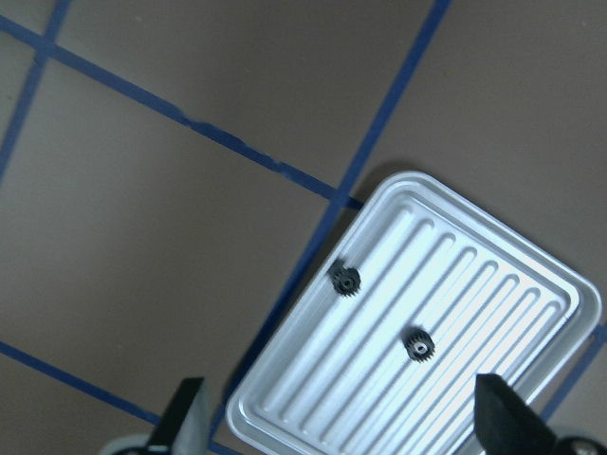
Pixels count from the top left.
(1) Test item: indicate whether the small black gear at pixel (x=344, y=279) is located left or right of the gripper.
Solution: Right
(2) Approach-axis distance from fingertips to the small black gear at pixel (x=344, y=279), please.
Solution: Approx. 17.1cm
